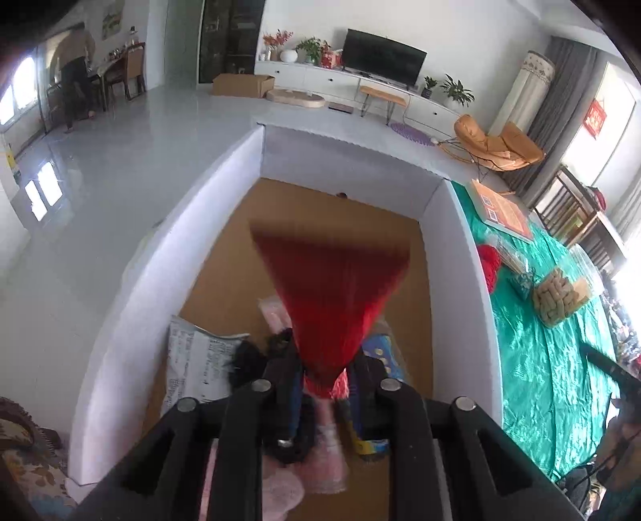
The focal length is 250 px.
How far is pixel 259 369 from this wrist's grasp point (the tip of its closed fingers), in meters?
0.12

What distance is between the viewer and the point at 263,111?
1902 millimetres

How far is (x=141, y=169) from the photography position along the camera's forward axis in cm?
121.1

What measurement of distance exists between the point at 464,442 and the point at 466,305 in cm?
22.8

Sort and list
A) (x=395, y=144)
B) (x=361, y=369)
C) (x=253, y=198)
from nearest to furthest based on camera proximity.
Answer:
(x=361, y=369) → (x=253, y=198) → (x=395, y=144)

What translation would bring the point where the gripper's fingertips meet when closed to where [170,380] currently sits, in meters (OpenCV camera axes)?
(-0.154, 0.071, 0.067)

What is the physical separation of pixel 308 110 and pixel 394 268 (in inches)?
100.71

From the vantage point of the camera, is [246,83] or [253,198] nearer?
[253,198]

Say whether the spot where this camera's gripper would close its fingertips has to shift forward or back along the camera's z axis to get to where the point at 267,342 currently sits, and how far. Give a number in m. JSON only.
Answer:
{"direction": "forward", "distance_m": 0.117}

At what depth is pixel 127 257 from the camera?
0.89 m

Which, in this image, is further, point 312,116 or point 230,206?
point 312,116

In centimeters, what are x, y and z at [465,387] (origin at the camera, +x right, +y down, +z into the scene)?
(14.4, 11.4, 20.3)

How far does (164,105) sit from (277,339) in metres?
3.11

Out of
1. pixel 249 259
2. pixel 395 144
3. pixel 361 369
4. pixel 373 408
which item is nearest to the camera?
pixel 373 408

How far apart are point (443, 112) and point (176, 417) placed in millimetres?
3108

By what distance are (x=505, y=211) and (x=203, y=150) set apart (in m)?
1.74

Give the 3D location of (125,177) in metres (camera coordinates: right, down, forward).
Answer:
(-1.318, -0.649, 1.148)

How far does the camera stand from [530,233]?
50.4 centimetres

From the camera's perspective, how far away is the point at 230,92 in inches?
79.99

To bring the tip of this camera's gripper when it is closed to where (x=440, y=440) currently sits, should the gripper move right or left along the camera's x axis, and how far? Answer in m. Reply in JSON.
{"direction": "right", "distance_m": 0.040}

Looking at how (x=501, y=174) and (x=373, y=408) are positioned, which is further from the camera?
(x=501, y=174)

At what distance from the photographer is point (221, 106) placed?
189.1 centimetres

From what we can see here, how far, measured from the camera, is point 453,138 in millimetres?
2026

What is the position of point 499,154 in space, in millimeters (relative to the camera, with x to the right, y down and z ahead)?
(1429, -985, 1454)

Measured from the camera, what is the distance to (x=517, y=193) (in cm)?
206.7

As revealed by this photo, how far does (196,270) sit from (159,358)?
0.12 meters

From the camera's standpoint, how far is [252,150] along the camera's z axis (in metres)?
0.34
